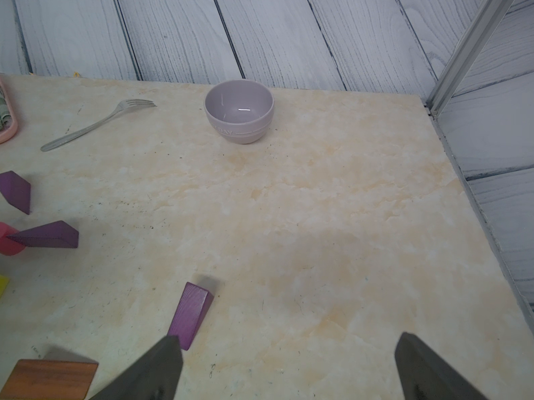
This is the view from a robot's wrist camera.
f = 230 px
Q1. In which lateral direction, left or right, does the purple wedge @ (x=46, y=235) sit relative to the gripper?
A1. left

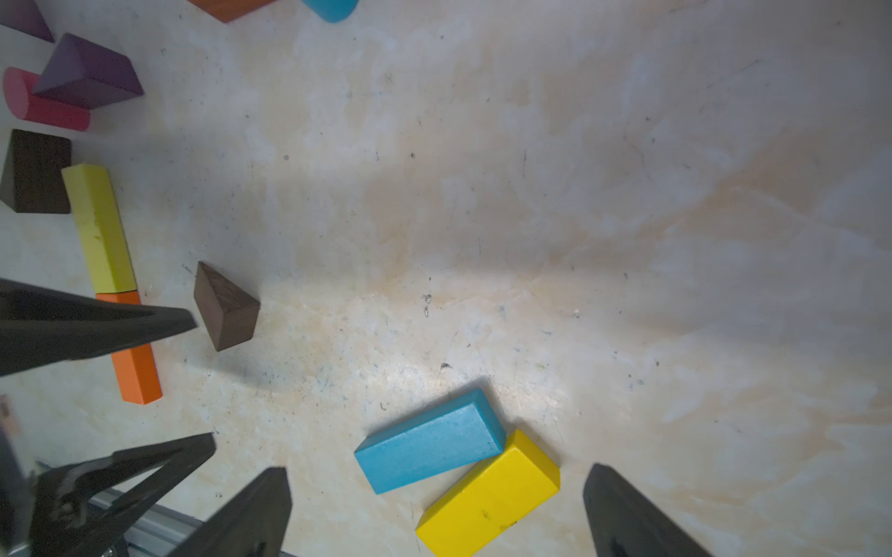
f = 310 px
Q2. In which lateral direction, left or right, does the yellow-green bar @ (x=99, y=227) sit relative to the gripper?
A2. left

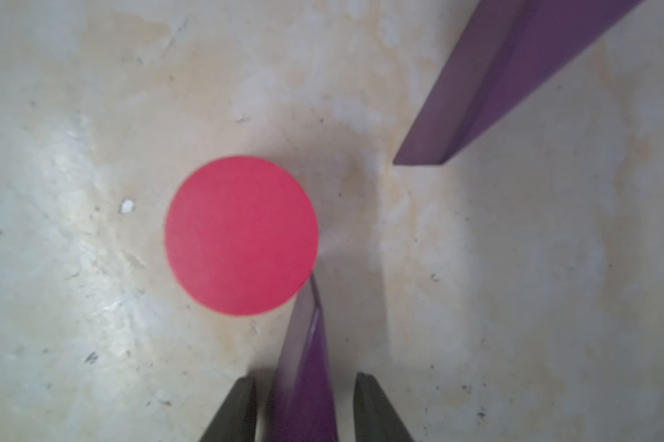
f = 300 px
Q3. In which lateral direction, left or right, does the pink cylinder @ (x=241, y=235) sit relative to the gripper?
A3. left

